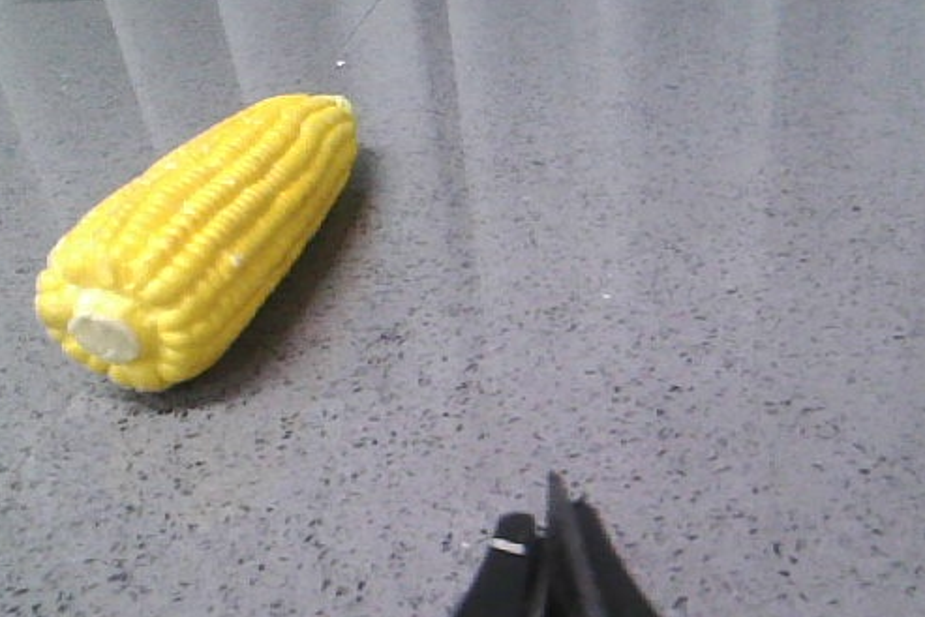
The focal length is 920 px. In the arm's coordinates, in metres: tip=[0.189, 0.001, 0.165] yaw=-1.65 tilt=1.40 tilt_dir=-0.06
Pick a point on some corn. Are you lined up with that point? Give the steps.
Corn: pixel (203, 240)
Going straight down, the gripper lands: below the image
Gap right in the image ~ -0.093 m
Gap up in the image ~ 0.139 m
Image right, in the arm's axes = (cos(yaw), sin(yaw)) = (cos(-1.65), sin(-1.65)) = (-0.079, -0.997)
Image up, in the arm's axes = (-sin(yaw), cos(yaw)) = (0.997, -0.079)
Move = gap right * image right + gap up * image up = -0.093 * (-0.079, -0.997) + 0.139 * (0.997, -0.079) = (0.146, 0.082) m
Target = tip + move = (0.189, 0.001) + (0.146, 0.082) = (0.335, 0.083) m
Distance to move = sqrt(0.146**2 + 0.082**2) = 0.167 m
Lined up (within 0.02 m)? 0.167 >= 0.02, so no
